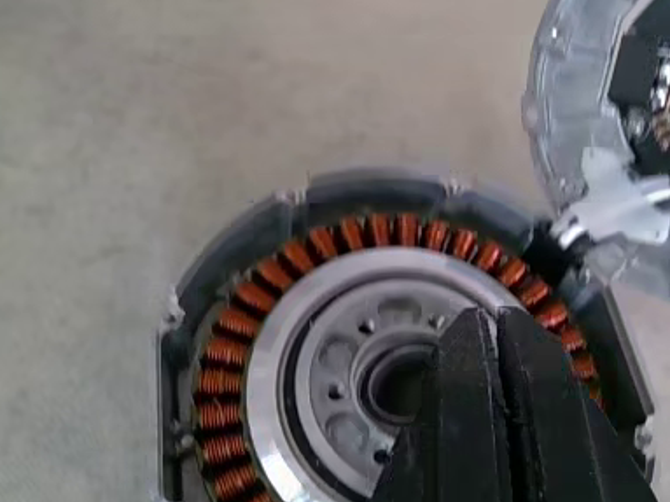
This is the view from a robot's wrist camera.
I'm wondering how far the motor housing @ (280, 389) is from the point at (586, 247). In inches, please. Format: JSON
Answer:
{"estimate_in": 2.4}
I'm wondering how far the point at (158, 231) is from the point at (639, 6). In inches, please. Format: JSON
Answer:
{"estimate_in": 4.2}
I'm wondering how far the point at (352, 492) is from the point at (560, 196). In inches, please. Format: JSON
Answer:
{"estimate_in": 2.6}
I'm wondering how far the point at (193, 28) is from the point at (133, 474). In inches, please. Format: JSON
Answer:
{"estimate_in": 4.4}
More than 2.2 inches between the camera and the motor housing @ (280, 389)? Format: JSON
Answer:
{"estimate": true}
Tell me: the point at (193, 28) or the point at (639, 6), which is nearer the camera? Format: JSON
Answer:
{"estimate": "point at (639, 6)"}
